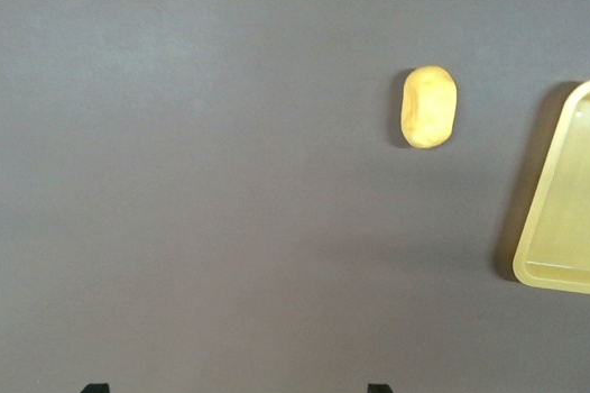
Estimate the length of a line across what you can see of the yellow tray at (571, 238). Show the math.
True size ~ 25.1 cm
Edge pixels: (568, 98), (568, 290)
Apparent size = 290 - 98 = 192 px
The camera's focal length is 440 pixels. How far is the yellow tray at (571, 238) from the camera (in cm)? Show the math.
Distance = focal length * true size / apparent size = 440 * 25.1 / 192 = 57.5 cm
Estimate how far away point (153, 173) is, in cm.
58.7
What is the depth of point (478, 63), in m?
0.519
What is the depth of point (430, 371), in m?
0.658
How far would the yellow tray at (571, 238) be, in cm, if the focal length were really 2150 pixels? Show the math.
Distance = focal length * true size / apparent size = 2150 * 25.1 / 192 = 281.1 cm
